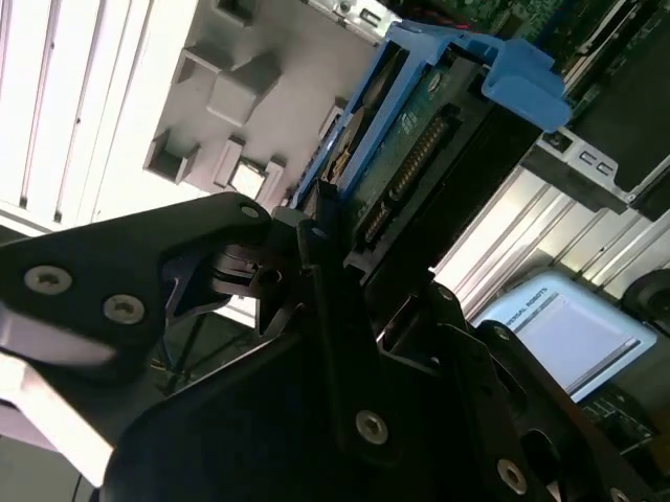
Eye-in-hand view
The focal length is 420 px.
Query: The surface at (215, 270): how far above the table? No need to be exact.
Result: 339 millimetres
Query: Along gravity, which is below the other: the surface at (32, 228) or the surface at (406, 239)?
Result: the surface at (32, 228)
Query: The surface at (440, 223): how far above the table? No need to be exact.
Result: 326 millimetres
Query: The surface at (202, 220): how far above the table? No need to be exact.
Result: 340 millimetres
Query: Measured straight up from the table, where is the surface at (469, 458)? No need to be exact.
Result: 383 millimetres
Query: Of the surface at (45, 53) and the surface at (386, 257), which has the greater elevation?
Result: the surface at (386, 257)
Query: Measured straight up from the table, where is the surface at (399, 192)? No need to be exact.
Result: 321 millimetres
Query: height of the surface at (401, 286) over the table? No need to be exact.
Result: 327 millimetres
